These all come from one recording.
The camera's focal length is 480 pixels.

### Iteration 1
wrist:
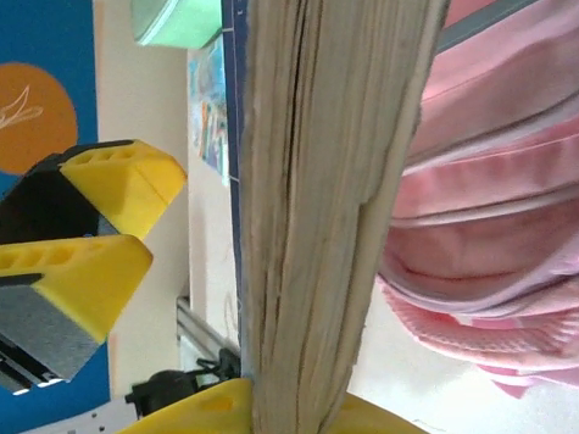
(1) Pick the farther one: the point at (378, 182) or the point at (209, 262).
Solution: The point at (209, 262).
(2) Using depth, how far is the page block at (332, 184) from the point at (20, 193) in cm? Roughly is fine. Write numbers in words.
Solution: Twenty-two centimetres.
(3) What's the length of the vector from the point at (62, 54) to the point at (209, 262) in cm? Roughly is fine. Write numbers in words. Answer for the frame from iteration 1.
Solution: Thirty-eight centimetres.

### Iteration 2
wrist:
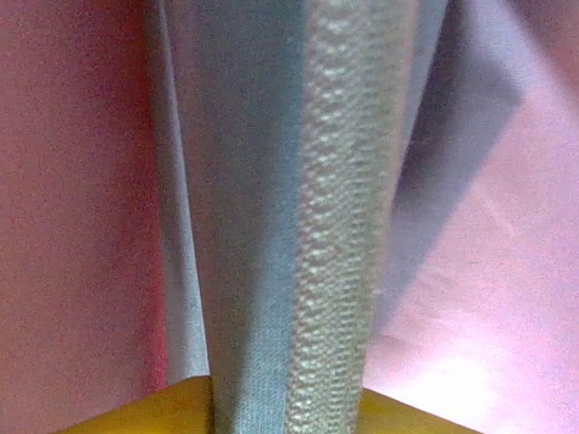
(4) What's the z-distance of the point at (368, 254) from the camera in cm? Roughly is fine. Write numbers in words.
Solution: Six centimetres.
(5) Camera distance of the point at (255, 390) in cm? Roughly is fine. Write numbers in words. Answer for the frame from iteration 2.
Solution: Seven centimetres.

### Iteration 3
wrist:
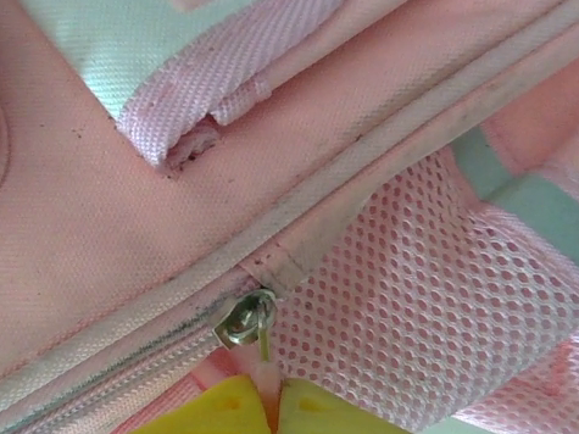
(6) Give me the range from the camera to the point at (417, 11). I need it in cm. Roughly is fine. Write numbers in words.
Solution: Ten centimetres.
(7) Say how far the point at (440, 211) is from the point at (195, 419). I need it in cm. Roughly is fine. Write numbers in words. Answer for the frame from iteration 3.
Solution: Eight centimetres.
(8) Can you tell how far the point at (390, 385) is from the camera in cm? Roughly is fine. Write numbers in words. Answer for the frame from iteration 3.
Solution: Twelve centimetres.
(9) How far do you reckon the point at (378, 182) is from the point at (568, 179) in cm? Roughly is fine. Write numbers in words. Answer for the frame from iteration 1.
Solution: Sixteen centimetres.
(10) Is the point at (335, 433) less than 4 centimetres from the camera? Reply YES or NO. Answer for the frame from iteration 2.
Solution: NO.
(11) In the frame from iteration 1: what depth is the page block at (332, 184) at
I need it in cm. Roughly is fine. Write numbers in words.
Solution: Six centimetres.
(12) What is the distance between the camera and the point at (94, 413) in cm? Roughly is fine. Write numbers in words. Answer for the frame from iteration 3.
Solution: Ten centimetres.
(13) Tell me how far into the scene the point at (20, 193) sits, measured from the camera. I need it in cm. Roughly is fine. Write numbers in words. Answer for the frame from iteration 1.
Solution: Twenty-three centimetres.
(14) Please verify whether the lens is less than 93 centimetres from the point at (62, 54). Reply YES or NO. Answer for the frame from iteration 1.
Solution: YES.
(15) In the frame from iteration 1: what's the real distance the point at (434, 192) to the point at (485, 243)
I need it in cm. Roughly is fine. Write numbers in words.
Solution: Four centimetres.
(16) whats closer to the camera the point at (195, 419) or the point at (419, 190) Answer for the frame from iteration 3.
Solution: The point at (195, 419).
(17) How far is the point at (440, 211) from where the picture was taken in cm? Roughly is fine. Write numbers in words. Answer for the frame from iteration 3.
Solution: Twelve centimetres.
